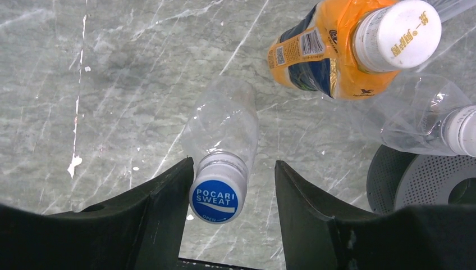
### Right or left — which way should the gripper go to line up with the white cap at (397,37)?
right

### Looking at this image, would you say the bottle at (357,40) sits within 70 millimeters of the gripper's fingertips in a direct line? (yes/no)
no

